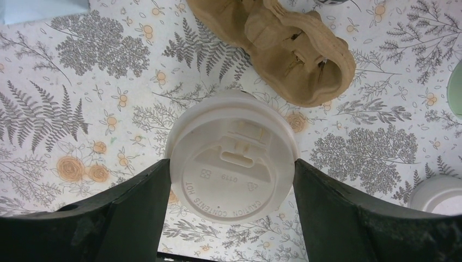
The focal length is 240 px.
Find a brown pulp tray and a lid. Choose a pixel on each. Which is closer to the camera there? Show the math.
Brown pulp tray: at (302, 57), depth ≈ 29.2 cm
Lid: at (235, 151), depth ≈ 13.8 cm
Depths: 13.8 < 29.2
Closer: lid
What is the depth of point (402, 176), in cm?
34.7
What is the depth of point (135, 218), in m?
0.09
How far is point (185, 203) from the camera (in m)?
0.15
